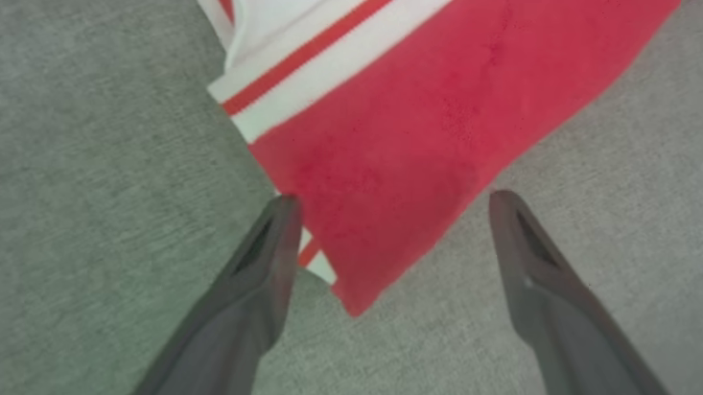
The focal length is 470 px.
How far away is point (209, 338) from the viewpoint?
0.241 ft

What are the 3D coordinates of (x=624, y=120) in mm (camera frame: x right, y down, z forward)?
(91, -25, 146)

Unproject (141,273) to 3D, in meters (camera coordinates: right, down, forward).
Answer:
(-0.052, 0.018, 0.126)

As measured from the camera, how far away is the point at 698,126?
15.3 cm

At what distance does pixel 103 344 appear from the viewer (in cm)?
12.8

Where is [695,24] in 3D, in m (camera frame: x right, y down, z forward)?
(0.123, -0.061, 0.147)

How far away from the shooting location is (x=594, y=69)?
13.6 centimetres

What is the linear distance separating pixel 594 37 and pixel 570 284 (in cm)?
9.5

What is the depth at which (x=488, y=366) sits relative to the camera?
0.497 ft

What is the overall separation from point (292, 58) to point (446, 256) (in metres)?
0.072

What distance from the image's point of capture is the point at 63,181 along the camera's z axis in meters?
0.120

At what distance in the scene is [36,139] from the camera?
0.118 meters

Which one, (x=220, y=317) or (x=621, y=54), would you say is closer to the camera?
(x=220, y=317)

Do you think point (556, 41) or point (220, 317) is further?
point (556, 41)

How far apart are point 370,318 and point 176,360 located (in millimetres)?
76

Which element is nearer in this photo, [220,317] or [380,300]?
[220,317]

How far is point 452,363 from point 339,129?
0.263 ft

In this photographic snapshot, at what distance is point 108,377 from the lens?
0.424 ft

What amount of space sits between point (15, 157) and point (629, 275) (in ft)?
0.600

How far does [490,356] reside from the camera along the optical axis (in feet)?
0.495

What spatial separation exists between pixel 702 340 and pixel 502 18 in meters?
0.148
